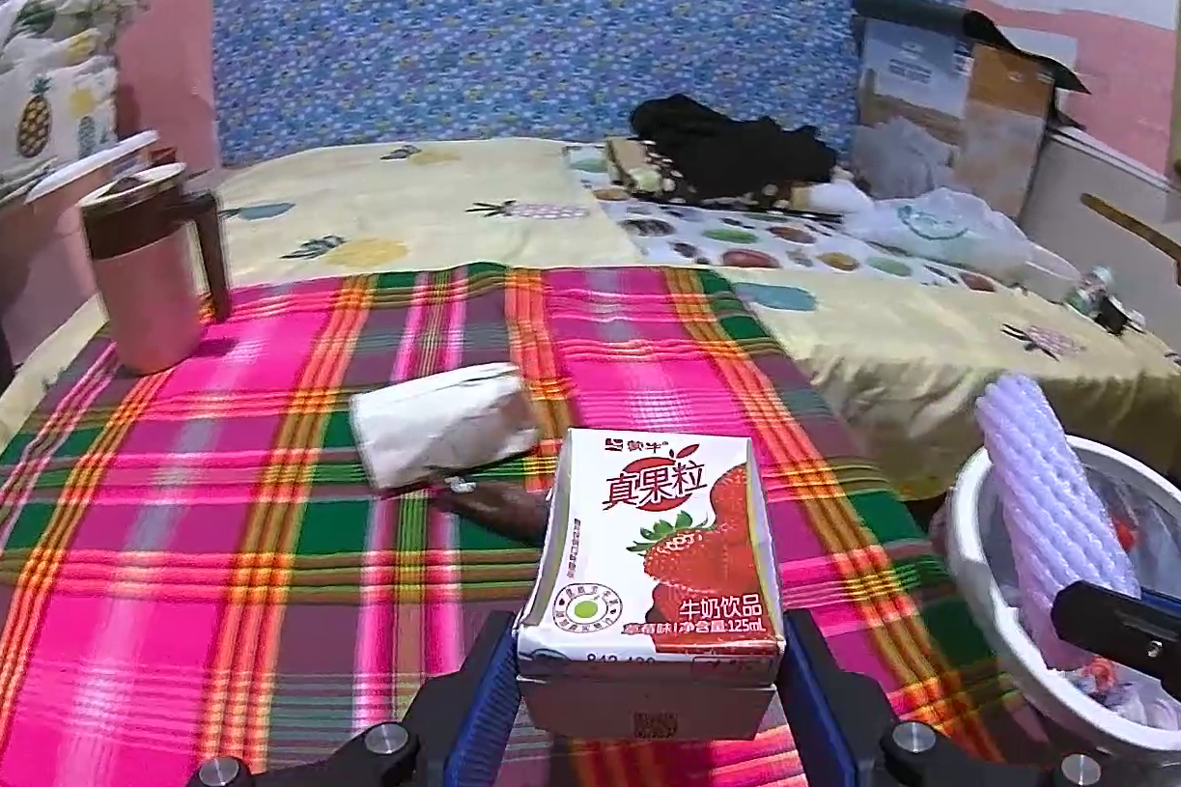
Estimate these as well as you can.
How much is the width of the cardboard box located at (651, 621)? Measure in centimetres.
4.9cm.
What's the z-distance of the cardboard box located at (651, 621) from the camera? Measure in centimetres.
11.1cm.
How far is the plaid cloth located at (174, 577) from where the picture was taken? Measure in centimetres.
19.7cm.
